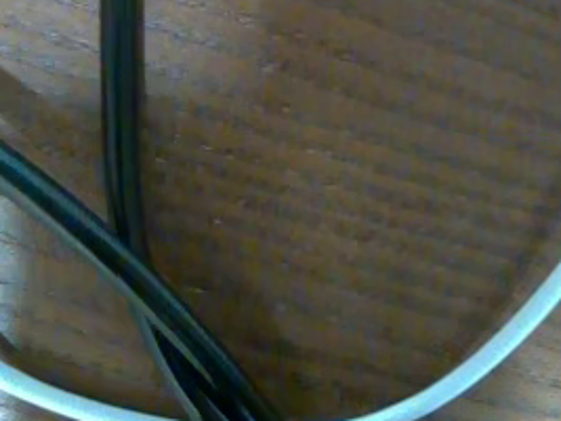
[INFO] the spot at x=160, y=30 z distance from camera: 8.4 cm
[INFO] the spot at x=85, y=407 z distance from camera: 9.1 cm
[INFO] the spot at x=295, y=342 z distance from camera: 9.2 cm
